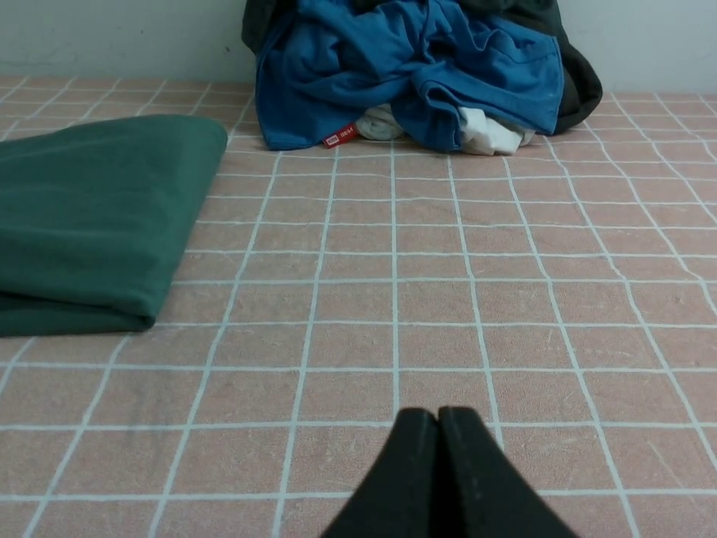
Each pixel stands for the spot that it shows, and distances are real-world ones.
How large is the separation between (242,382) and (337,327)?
0.06 metres

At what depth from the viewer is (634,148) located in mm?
608

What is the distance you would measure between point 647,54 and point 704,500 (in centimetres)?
58.2

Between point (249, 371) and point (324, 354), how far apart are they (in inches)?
1.58

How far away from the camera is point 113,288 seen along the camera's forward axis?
1.226ft

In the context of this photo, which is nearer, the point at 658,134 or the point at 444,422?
the point at 444,422

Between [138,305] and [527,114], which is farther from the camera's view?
[527,114]

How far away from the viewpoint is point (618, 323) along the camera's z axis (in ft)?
1.26

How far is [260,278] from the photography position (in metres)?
0.42

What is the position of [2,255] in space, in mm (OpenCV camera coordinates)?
(-186, -7, 376)

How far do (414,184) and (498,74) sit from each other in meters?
0.13

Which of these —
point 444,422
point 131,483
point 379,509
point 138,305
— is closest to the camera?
point 379,509

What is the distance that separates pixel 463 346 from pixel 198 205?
20.6cm

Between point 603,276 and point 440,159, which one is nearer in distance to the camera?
point 603,276

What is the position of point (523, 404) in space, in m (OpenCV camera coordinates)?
(0.082, 0.068, 0.331)

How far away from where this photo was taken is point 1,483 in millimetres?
294

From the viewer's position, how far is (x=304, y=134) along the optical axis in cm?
60.4

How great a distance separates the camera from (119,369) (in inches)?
13.92

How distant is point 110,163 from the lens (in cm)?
46.8

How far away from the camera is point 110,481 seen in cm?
29.5

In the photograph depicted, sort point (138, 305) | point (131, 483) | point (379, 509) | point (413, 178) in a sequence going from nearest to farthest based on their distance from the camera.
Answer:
1. point (379, 509)
2. point (131, 483)
3. point (138, 305)
4. point (413, 178)

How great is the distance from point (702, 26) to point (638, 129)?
0.536ft

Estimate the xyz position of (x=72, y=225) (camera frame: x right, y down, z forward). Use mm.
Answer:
(-162, -25, 404)
